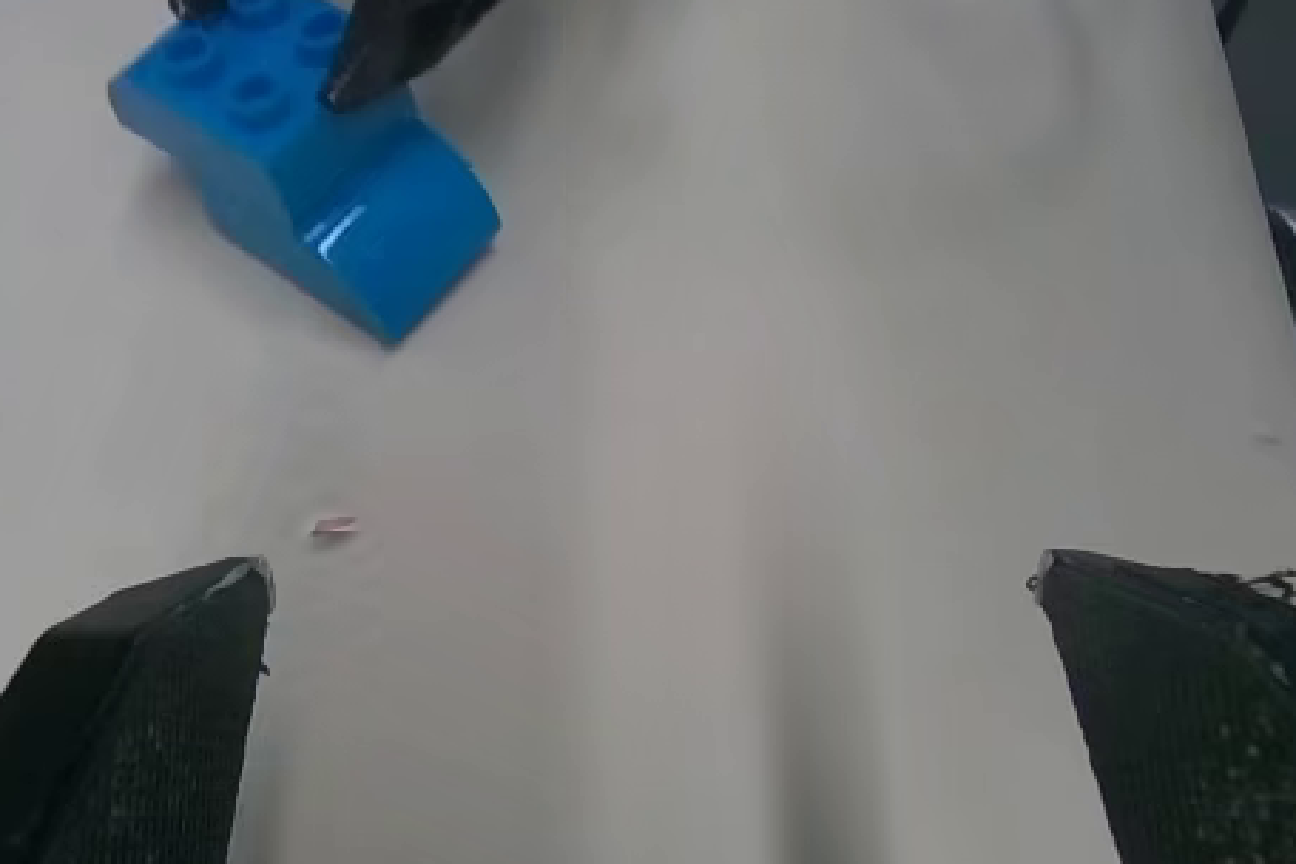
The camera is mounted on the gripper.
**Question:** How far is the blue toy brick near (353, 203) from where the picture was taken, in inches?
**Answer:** Roughly 7.0in from the viewpoint.

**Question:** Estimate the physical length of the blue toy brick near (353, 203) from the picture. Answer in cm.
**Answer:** Around 5.8cm long.

